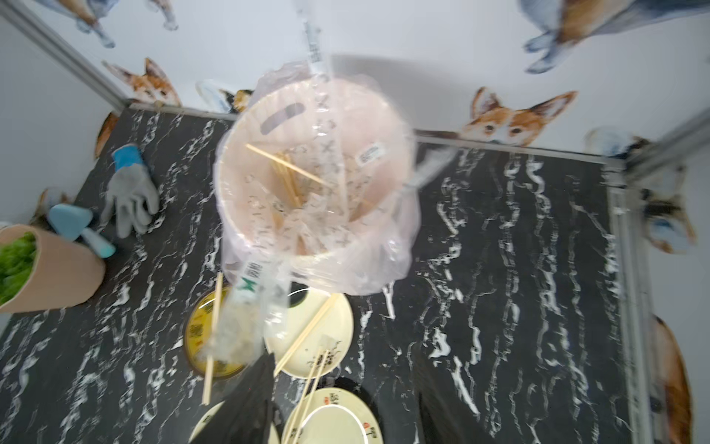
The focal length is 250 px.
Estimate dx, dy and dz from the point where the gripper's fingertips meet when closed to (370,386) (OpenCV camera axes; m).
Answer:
(0.037, 0.188, 0.301)

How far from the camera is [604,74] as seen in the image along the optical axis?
1.184ft

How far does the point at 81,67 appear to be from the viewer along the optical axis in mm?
587

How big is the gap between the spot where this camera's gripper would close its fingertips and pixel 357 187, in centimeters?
21.7

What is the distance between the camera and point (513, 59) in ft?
1.233

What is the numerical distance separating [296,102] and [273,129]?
0.040 meters

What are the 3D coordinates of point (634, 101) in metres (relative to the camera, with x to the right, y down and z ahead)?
(0.447, -0.178, 0.383)

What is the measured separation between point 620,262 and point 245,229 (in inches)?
22.69

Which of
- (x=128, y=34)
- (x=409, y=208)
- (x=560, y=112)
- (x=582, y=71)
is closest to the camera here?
(x=409, y=208)

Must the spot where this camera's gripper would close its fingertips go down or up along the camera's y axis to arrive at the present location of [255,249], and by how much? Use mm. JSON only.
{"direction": "up", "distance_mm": 31}

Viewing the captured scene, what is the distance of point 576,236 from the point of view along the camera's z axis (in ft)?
1.394

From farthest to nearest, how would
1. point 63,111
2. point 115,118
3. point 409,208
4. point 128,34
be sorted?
point 115,118
point 63,111
point 128,34
point 409,208

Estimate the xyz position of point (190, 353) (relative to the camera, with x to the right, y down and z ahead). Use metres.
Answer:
(-0.268, 0.207, 0.432)

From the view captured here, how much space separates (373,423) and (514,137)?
21.47 inches

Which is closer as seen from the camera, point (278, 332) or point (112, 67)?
point (278, 332)

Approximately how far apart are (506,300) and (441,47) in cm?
39.3

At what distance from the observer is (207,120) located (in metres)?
0.603

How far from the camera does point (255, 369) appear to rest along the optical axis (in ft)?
0.285

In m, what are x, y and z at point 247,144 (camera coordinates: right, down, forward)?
(-0.110, -0.085, 0.280)

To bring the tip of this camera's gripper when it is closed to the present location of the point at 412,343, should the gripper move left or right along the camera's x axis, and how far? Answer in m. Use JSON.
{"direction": "right", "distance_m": 0.105}

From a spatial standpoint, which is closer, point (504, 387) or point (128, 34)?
point (504, 387)

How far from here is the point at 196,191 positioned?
54.5cm

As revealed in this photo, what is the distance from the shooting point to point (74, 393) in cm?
45.0

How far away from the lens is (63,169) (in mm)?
593

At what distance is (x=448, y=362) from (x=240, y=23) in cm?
63.7

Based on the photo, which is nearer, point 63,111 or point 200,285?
point 200,285

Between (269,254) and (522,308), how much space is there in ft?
1.351
